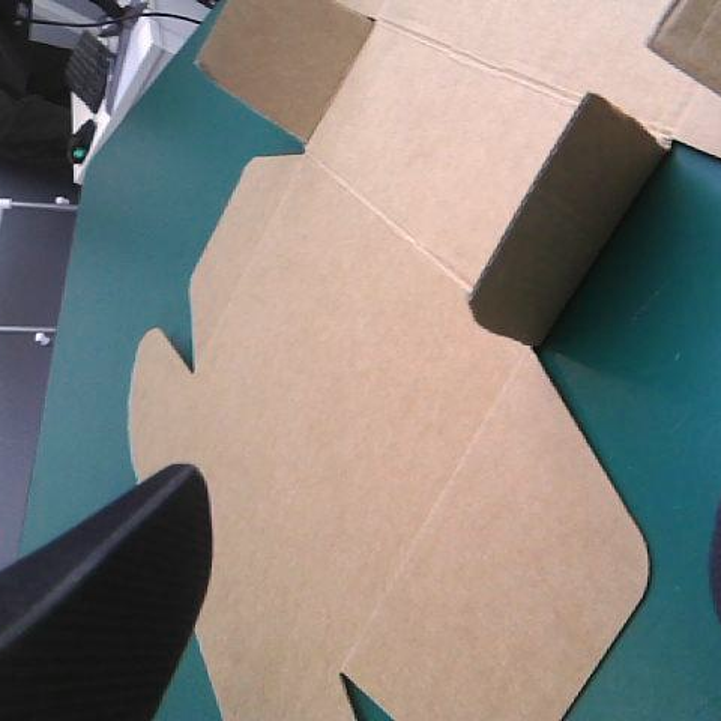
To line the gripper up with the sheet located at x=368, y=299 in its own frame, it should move 5 cm left and 6 cm down.
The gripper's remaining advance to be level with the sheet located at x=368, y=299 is 30 cm.
